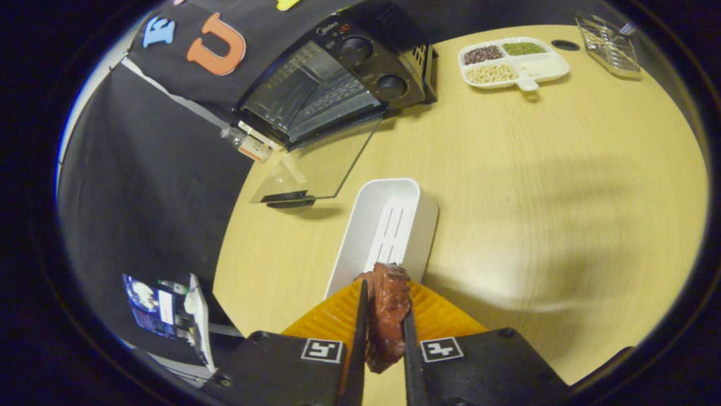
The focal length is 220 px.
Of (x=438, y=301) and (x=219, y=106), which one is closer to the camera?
(x=438, y=301)

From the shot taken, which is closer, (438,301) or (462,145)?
(438,301)

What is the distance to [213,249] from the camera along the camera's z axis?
0.733 m

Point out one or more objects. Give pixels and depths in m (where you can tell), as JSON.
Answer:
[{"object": "black toaster oven", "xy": [345, 72]}, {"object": "white divided dish", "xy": [514, 62], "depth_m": 0.175}, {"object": "wooden table", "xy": [556, 205], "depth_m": 0.118}, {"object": "wire rack", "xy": [608, 45]}, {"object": "long white tray", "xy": [389, 233], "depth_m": 0.213}]

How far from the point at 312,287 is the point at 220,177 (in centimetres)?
78.8

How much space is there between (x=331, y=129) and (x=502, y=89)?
0.932 ft

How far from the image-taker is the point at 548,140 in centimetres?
14.0

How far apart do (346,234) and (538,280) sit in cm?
16.8

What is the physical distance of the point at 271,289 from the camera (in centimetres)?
31.9

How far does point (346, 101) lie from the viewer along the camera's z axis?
1.151 ft

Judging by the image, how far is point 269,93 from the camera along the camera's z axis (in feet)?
1.284

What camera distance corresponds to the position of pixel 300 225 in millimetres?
338

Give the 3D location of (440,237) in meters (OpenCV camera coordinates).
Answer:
(0.068, 0.035, 0.178)

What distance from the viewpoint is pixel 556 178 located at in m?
0.125

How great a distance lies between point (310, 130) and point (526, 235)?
398 millimetres

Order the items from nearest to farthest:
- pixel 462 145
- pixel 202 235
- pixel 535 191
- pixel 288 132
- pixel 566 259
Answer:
1. pixel 566 259
2. pixel 535 191
3. pixel 462 145
4. pixel 288 132
5. pixel 202 235

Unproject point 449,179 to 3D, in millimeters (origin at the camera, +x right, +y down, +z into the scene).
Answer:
(86, -26, 200)

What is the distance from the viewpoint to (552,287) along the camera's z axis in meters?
0.095
